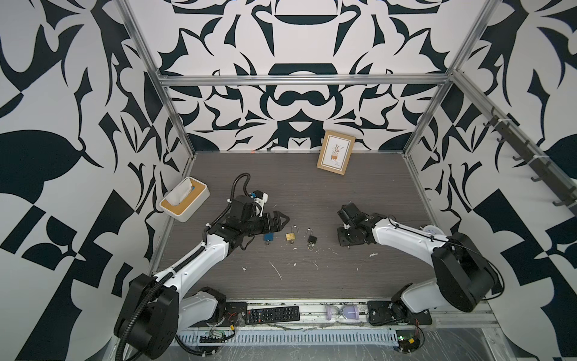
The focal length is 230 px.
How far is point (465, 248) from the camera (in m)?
0.46
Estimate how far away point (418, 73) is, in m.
0.95
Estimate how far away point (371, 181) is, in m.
1.12
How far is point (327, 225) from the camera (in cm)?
96.1
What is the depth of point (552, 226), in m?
0.59
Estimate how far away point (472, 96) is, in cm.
81.0
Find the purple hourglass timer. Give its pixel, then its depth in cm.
(351, 312), 73.4 cm
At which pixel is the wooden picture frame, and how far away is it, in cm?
(336, 151), 111.6 cm
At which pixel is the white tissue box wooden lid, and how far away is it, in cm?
(179, 204), 97.4 cm
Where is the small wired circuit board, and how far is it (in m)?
(218, 336), 0.711 m
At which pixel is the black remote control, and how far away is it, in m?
(264, 315), 0.738 m
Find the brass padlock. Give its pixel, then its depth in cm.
(291, 237), 92.7 cm
